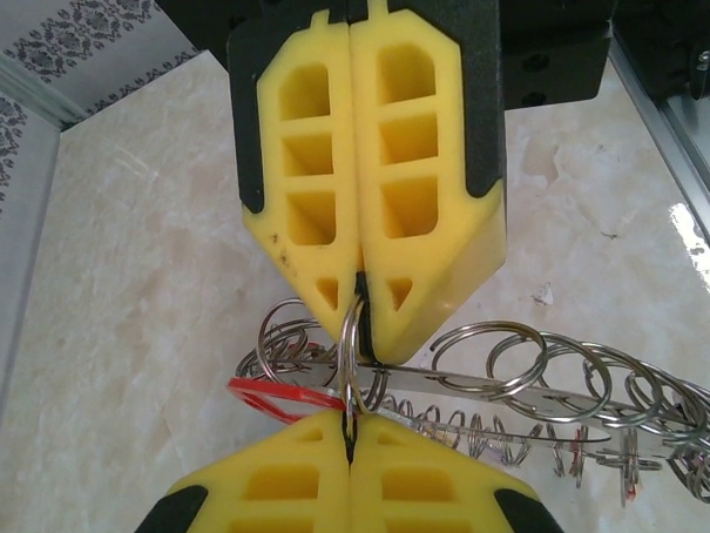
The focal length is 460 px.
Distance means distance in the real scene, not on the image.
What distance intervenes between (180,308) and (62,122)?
51.8 centimetres

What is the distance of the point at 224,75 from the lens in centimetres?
58.6

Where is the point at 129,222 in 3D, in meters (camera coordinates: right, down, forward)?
(-0.275, -0.054, 0.558)

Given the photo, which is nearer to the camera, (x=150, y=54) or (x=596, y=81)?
(x=596, y=81)

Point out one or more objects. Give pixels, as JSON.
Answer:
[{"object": "red tag", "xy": [278, 391]}, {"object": "keyring", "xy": [351, 359]}, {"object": "keys", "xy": [534, 396]}]

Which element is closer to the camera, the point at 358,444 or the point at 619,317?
the point at 358,444

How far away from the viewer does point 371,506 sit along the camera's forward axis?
0.060m

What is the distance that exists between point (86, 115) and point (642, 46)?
0.812 m

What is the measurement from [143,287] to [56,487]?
0.215m

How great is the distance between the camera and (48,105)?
742mm

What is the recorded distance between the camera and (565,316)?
30.9 cm

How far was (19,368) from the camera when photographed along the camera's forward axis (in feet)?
1.792

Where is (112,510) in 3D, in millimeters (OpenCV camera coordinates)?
(-221, 221, 409)

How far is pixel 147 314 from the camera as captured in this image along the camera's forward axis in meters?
0.485

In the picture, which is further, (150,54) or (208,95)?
(150,54)

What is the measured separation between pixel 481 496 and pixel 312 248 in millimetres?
51

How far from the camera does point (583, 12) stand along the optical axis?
0.107 m

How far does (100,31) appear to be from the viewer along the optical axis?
66.6 cm
